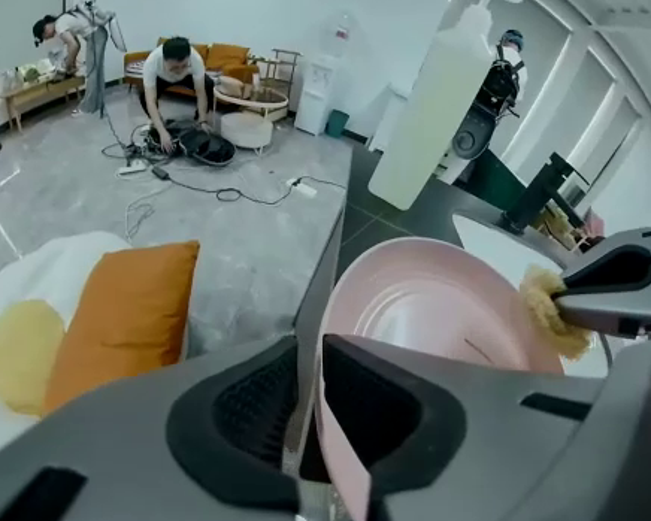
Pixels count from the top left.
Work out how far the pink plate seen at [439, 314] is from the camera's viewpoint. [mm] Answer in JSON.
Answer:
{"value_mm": 167}
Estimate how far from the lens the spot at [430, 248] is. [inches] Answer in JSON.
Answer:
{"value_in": 6.6}
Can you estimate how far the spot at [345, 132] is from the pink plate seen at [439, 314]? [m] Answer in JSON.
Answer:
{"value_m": 2.861}
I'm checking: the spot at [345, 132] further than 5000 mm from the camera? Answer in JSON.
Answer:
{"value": false}
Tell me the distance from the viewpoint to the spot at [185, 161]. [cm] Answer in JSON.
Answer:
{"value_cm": 130.4}
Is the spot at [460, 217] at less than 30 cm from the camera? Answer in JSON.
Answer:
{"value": false}
